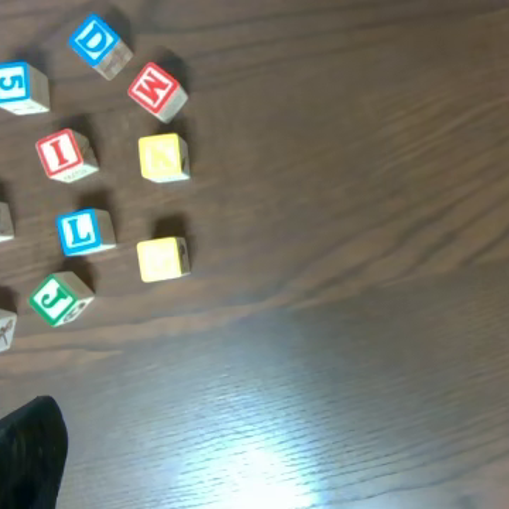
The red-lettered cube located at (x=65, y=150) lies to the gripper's left.
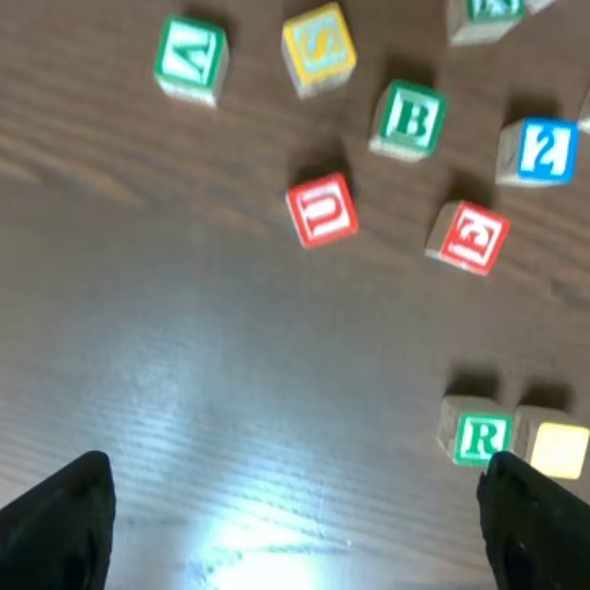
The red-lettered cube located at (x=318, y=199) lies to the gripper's right.
